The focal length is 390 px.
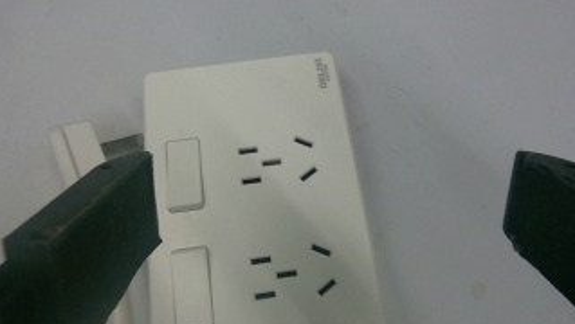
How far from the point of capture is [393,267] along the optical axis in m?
0.173

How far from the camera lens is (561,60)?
0.198m

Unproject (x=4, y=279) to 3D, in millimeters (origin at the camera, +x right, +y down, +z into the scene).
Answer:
(-42, 18, 60)

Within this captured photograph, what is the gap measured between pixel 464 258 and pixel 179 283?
12.1 centimetres

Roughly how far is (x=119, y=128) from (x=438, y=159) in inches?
6.03

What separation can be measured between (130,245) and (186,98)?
0.312 ft

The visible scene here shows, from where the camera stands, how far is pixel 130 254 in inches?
3.28

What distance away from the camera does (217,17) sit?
20.4 centimetres

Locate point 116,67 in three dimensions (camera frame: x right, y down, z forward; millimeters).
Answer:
(-86, -48, 196)

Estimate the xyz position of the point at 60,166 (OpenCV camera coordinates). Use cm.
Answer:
(-8.6, 0.2, 14.9)

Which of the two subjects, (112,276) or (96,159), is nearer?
(112,276)

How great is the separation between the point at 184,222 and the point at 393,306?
0.095m

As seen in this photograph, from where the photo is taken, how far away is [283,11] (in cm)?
20.5

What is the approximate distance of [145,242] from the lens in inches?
3.48

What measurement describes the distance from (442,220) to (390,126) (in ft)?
0.162

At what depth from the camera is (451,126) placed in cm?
18.9

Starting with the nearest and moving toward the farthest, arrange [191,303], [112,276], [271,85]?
[112,276], [191,303], [271,85]

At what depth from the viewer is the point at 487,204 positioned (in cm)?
18.0

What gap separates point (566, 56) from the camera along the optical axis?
19.8cm

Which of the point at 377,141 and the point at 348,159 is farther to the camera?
the point at 377,141

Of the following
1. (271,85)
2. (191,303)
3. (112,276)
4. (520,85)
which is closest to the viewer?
(112,276)

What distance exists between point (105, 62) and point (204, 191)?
96 mm

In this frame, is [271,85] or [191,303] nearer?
[191,303]
